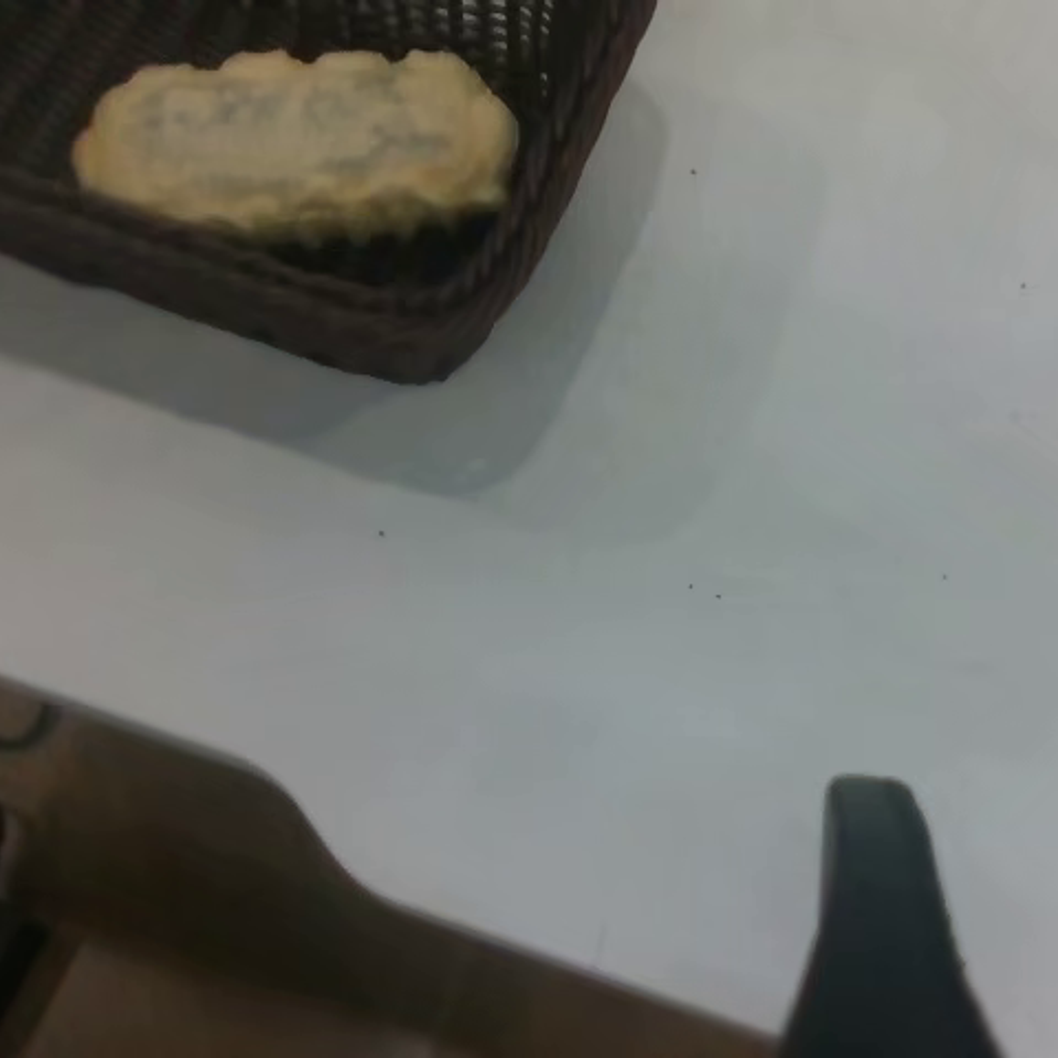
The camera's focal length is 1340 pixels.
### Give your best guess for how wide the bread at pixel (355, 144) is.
2.5 inches

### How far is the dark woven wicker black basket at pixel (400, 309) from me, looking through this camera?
15.1 inches

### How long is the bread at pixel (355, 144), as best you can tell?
5.9 inches

